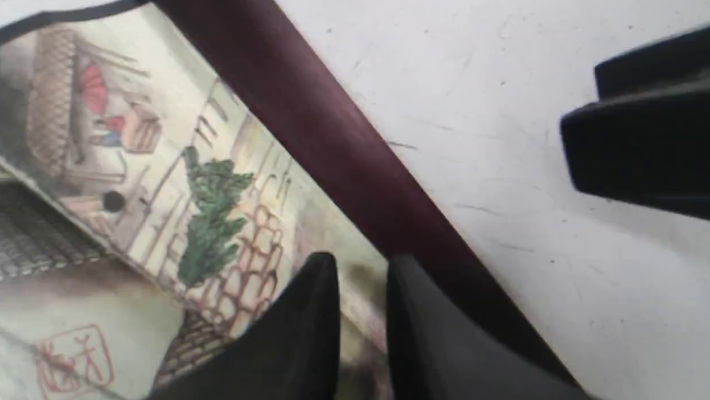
Prompt: Depth reading at the folding fan located at (181, 183)? Tell me briefly.
Response: Depth: 0.133 m.

Prompt: distance camera the point at (528, 247)
Tell me briefly.
Response: About 0.168 m.

Prompt: In this image, is the point at (401, 83) over 0.4 m away from the camera?
Response: no

